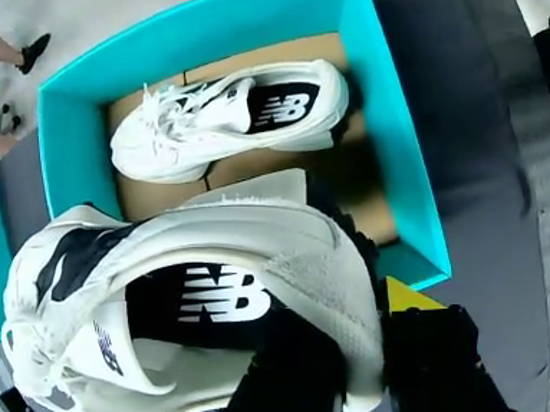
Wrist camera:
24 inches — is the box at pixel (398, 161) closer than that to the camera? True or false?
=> true
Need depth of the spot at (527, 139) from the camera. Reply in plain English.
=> 12.4 inches or so.
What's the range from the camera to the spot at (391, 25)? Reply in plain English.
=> I'd say 12.8 inches.
